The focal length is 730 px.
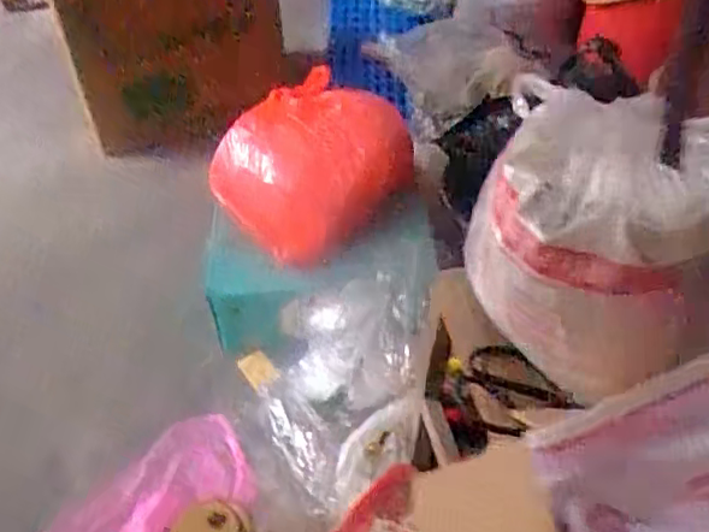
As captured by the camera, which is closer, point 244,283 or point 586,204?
point 586,204

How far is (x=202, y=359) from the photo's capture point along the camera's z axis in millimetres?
1298

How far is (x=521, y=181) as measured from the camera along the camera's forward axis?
2.103 feet

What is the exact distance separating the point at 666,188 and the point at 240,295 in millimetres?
818

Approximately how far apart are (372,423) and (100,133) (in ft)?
2.69

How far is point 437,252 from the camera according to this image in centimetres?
110.5

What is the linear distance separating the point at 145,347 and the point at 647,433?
3.211 feet

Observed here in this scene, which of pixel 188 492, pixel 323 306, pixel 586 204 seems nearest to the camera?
pixel 586 204

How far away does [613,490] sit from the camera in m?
0.51

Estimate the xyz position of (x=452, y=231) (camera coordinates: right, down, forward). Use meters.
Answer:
(0.143, -0.050, 1.082)

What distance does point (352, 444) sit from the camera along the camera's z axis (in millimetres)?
1164

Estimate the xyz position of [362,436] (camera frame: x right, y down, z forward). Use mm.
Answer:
(13, 269, 1157)

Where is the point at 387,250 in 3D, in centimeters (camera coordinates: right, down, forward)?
(5.0, -2.3, 114.3)

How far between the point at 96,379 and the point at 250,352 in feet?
0.91

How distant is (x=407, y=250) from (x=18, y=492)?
70.9cm

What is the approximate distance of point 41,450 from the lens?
1.16 meters

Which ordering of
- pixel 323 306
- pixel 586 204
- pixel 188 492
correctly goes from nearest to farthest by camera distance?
1. pixel 586 204
2. pixel 188 492
3. pixel 323 306

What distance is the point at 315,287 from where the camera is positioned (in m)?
1.19

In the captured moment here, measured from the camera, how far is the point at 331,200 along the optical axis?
1152mm

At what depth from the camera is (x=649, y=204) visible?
58.8 cm

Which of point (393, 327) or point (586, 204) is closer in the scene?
point (586, 204)

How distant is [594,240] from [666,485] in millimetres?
210

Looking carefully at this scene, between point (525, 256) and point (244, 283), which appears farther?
point (244, 283)
